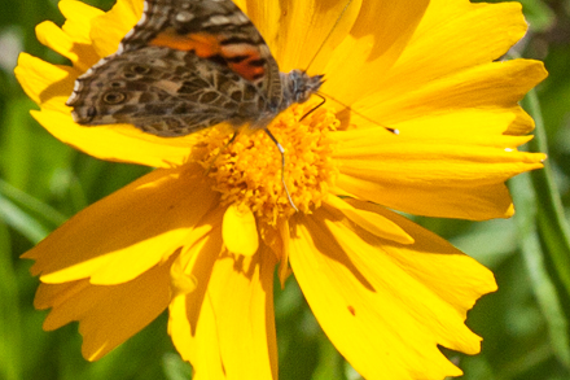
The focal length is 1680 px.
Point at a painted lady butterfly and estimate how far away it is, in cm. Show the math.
Position in the image: (189, 68)
Edge pixels: (75, 81), (321, 75)
Span in pixels = sqrt((321 - 75)**2 + (81 - 75)**2) = 246 px
Physical span ~ 2.8 cm
Distance from the camera = focal length * physical span / span in pixels = 1680 * 2.8 / 246 = 19.1 cm
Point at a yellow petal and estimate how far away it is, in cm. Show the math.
Position in the image: (389, 295)
Edge pixels: (296, 232), (474, 352)
Span in pixels = sqrt((474 - 296)**2 + (352 - 232)**2) = 215 px
Physical span ~ 2.5 cm
Distance from the camera = focal length * physical span / span in pixels = 1680 * 2.5 / 215 = 19.5 cm
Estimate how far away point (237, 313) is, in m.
0.191
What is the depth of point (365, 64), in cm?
20.4
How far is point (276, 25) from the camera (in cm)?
20.7
